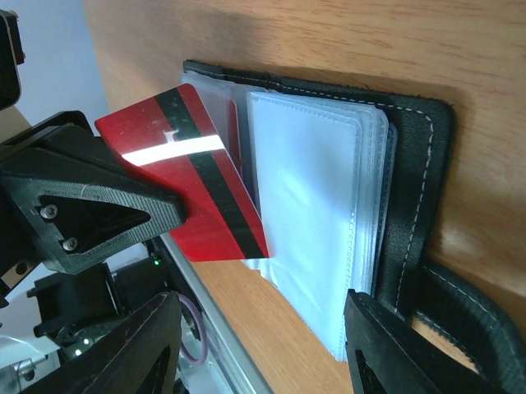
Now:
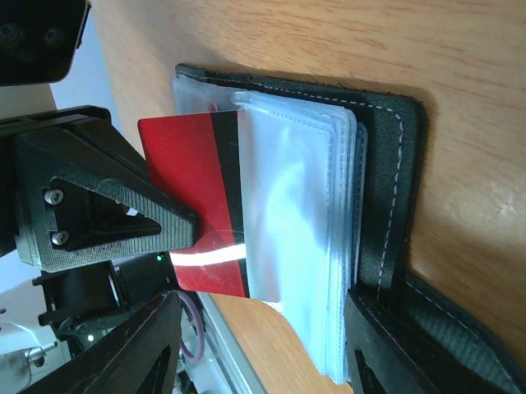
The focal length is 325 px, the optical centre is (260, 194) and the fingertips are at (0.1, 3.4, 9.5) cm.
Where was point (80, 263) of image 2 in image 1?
[93, 261]
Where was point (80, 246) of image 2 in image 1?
[91, 246]
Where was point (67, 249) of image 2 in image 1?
[80, 252]
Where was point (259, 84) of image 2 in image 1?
[277, 83]
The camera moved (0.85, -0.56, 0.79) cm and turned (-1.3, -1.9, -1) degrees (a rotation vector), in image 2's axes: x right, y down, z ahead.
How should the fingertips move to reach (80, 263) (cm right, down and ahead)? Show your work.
Same point in image 1: (93, 261)
Lens distortion: small
Without the rotation = (93, 261) rotated by (1.3, 1.9, 1) degrees = (106, 250)
Disparity in x = 106 − 80 = 26 px
Pixels from centre = 106 − 260 = -154 px
Depth = (focal length × move right − pixels from centre × move ahead) ÷ disparity = (325 × 0.85 − (-154) × 0.79) ÷ 26 = (276.25 − (-121.66)) ÷ 26 = 397.91 ÷ 26 = 15.3 cm
Right of the camera = (x − centre x) × depth ÷ focal length = (80 − 260) × 15.3 ÷ 325 = -8.5 cm
Down from the camera = (y − centre y) × depth ÷ focal length = (263 − 194) × 15.3 ÷ 325 = 3.2 cm
Offset = (right, down, depth) − fingertips = (-8.5, 3.2, 15.3) − (0.1, 3.4, 9.5) = (-8.6, -0.2, 5.8) cm
Would the fingertips close on that exact spot? no
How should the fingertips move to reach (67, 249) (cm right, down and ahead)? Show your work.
Same point in image 1: (80, 252)
Lens distortion: small
Without the rotation = (80, 252) rotated by (1.3, 1.9, 1) degrees = (94, 240)
Disparity in x = 94 − 67 = 27 px
Pixels from centre = 94 − 260 = -166 px
Depth = (focal length × move right − pixels from centre × move ahead) ÷ disparity = (325 × 0.85 − (-166) × 0.79) ÷ 27 = (276.25 − (-131.14)) ÷ 27 = 407.39 ÷ 27 = 15.1 cm
Right of the camera = (x − centre x) × depth ÷ focal length = (67 − 260) × 15.1 ÷ 325 = -9.0 cm
Down from the camera = (y − centre y) × depth ÷ focal length = (249 − 194) × 15.1 ÷ 325 = 2.6 cm
Offset = (right, down, depth) − fingertips = (-9.0, 2.6, 15.1) − (0.1, 3.4, 9.5) = (-9.1, -0.8, 5.6) cm
Would the fingertips close on that exact spot? no
